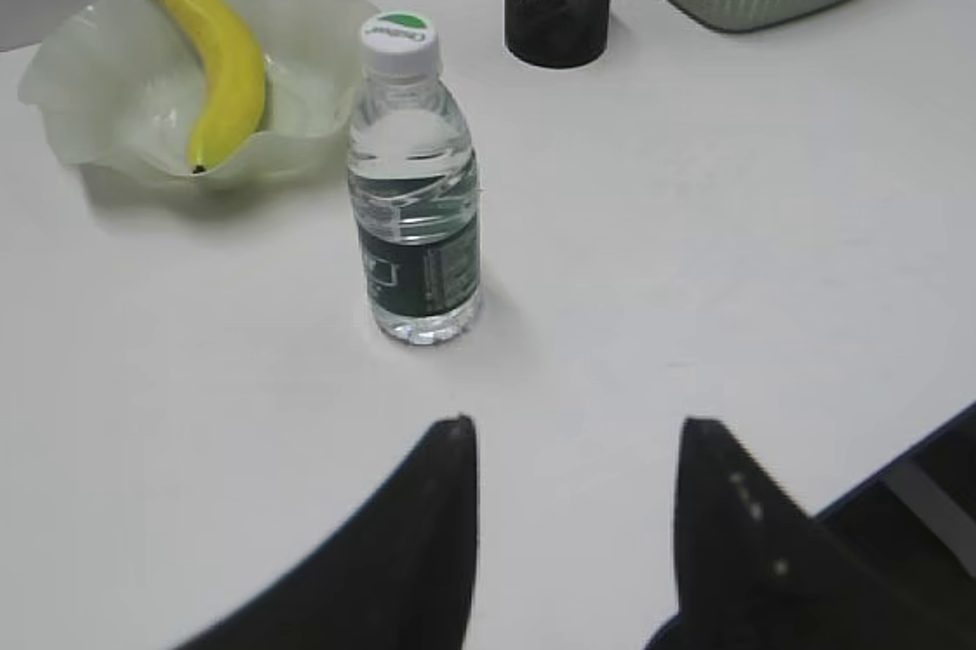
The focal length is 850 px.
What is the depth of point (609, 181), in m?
0.544
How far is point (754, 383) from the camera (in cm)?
43.9
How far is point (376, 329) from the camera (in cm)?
45.1
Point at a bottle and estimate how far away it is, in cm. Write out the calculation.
Location: (414, 204)
Edges: (348, 180), (479, 177)
Apparent size = √((479 - 348)² + (180 - 177)²) = 131 px
Physical size ≈ 5.7 cm
Distance from the camera = focal length × physical size / apparent size = 850 × 5.7 / 131 = 37.0 cm
